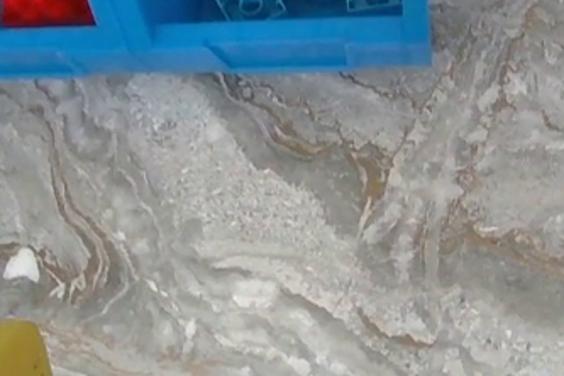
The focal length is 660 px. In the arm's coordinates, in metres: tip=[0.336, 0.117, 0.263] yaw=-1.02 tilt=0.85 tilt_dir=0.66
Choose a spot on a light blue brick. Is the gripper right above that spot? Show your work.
Light blue brick: pixel (251, 2)
Where the gripper would land: (440, 366)
Gap right in the image: about -0.094 m
Gap up in the image: about 0.194 m
Image right, in the arm's axes = (cos(yaw), sin(yaw)) = (cos(-1.02), sin(-1.02)) = (0.523, -0.852)
Image up, in the arm's axes = (-sin(yaw), cos(yaw)) = (0.852, 0.523)
Move = gap right * image right + gap up * image up = -0.094 * (0.523, -0.852) + 0.194 * (0.852, 0.523) = (0.116, 0.182) m
New position = tip + move = (0.336, 0.117) + (0.116, 0.182) = (0.452, 0.299) m
Length of the move = sqrt(0.116^2 + 0.182^2) = 0.216 m
Lined up (within 0.02 m)? 0.216 >= 0.02, so no
